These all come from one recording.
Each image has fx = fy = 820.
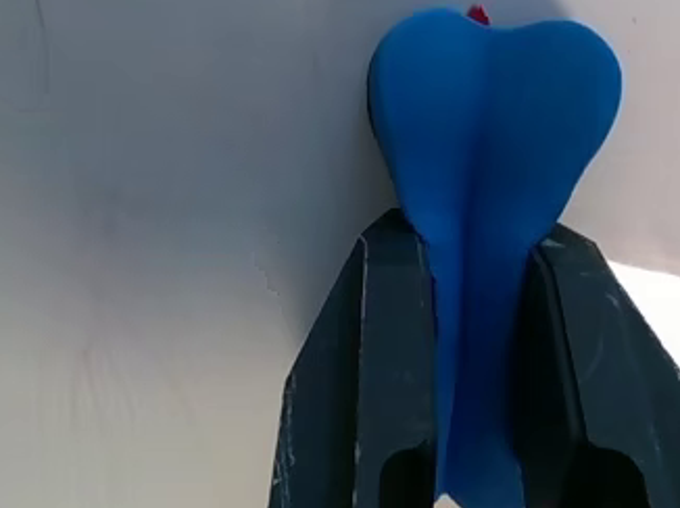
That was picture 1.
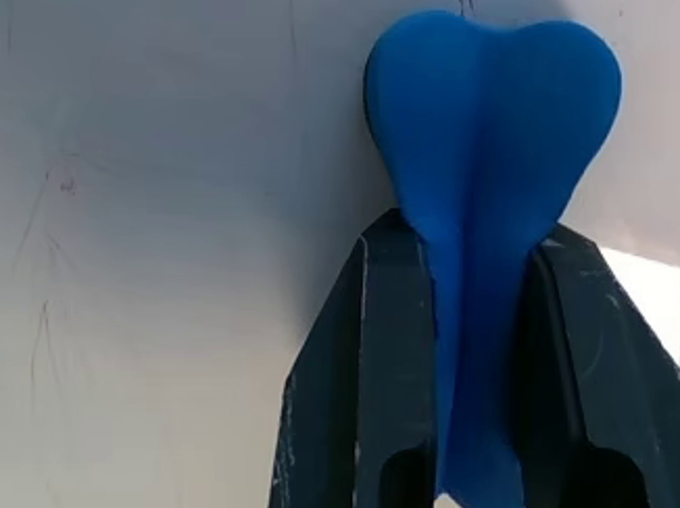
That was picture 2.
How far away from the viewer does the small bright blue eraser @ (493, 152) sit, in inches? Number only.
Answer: 4.3
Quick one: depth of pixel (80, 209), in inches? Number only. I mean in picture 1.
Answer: 5.4
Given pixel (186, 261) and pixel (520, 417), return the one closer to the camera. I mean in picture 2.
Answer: pixel (520, 417)
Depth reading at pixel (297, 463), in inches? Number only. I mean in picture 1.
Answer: 3.2
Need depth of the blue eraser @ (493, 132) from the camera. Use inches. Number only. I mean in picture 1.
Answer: 4.4
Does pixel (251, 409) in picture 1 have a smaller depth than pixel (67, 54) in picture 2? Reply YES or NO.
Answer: NO
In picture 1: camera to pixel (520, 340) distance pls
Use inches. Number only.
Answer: 4.4
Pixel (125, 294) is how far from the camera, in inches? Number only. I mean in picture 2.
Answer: 5.7
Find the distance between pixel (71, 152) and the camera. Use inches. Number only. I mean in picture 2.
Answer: 5.3
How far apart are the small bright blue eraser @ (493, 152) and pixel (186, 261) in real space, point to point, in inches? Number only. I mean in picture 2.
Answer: 2.3
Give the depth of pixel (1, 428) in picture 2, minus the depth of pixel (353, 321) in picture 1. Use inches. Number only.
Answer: 2.2
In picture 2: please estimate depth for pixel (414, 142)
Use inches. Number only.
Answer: 4.4
